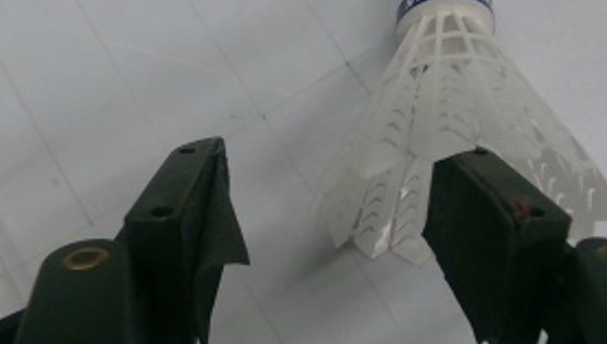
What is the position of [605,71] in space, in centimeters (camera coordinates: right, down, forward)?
(9.1, -3.0, 14.3)

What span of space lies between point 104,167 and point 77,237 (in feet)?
0.072

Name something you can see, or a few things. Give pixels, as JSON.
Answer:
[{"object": "white shuttlecock", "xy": [454, 130]}]

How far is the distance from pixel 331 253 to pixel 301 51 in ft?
0.203

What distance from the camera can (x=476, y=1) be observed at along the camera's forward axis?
0.418 ft

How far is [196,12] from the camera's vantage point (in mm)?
151

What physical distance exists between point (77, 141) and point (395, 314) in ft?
0.350

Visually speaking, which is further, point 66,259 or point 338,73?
point 338,73

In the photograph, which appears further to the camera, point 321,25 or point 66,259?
point 321,25

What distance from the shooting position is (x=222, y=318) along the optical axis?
132 millimetres

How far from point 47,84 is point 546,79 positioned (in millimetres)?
152

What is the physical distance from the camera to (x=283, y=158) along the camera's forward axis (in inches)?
5.55

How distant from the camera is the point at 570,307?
7.3 cm

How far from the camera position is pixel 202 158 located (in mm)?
97

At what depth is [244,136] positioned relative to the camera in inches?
5.62

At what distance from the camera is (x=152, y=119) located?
0.474 feet

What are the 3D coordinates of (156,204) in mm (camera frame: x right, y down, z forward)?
(-25, 6, 79)
